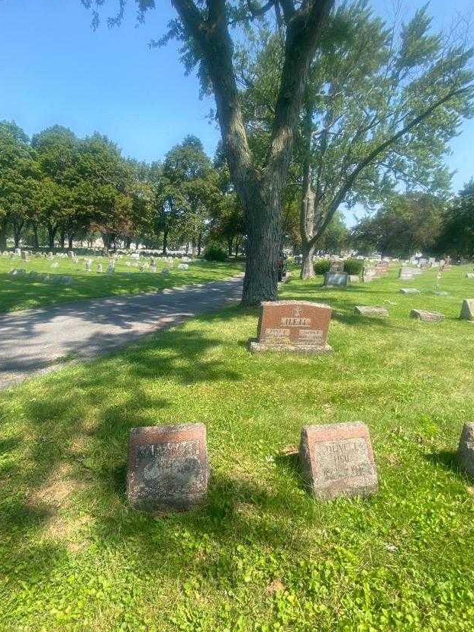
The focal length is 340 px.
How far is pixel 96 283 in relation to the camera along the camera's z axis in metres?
16.0

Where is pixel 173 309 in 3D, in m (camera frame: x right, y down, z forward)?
(-2.15, -0.18, 11.41)

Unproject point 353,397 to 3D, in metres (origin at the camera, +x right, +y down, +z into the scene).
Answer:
(1.57, 1.12, 4.63)

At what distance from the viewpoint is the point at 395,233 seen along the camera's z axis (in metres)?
78.4

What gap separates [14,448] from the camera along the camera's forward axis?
3.12m

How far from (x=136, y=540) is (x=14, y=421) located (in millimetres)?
2233

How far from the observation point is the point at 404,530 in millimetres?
2447

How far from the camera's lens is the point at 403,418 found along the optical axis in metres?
4.07

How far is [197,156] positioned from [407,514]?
53.8 m

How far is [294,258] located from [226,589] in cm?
5494

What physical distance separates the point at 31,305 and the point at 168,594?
10301mm

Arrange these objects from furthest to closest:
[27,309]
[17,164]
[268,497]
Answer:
[17,164], [27,309], [268,497]

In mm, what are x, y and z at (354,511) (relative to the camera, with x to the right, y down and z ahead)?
(913, 1528, 2608)

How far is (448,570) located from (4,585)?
2744 mm

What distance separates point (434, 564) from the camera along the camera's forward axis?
86.1 inches

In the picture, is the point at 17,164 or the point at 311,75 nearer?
the point at 311,75

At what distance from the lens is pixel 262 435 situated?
3569 millimetres

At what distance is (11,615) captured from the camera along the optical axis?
1.73 meters

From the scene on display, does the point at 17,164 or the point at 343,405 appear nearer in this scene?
the point at 343,405

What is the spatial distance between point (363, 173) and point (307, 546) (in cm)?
2203

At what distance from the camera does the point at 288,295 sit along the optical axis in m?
14.9

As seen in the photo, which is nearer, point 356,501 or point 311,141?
point 356,501

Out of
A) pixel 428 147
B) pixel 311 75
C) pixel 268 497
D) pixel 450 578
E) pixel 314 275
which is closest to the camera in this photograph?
pixel 450 578
